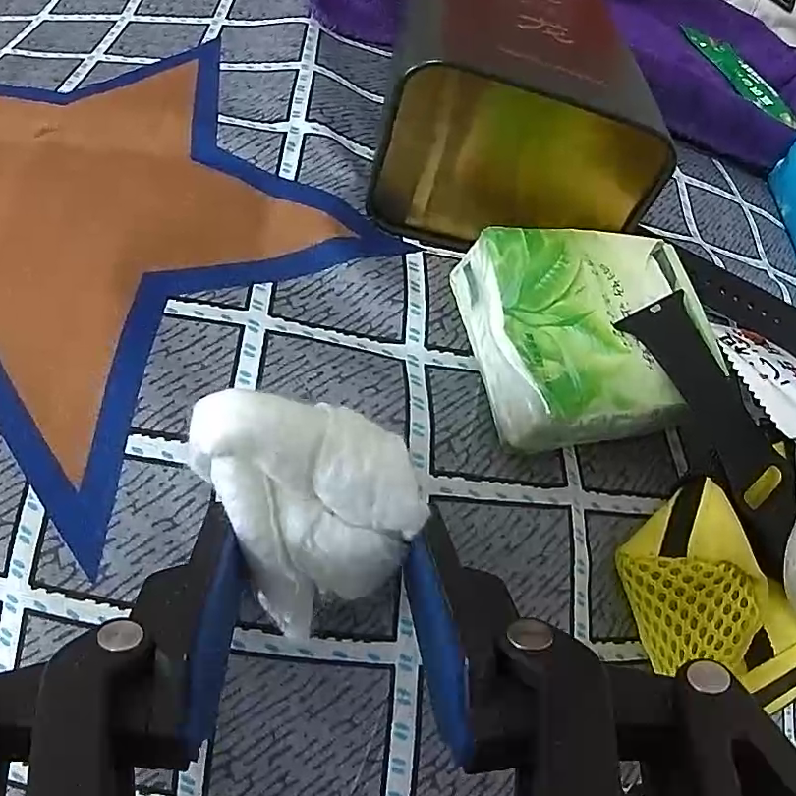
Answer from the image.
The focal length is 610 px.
To move the brown star toward the frame edge it is already nearest, should the wrist yaw left or right?

Right.

If this photo were cropped to just its left half, would most of the brown star survive the crop?

Yes.

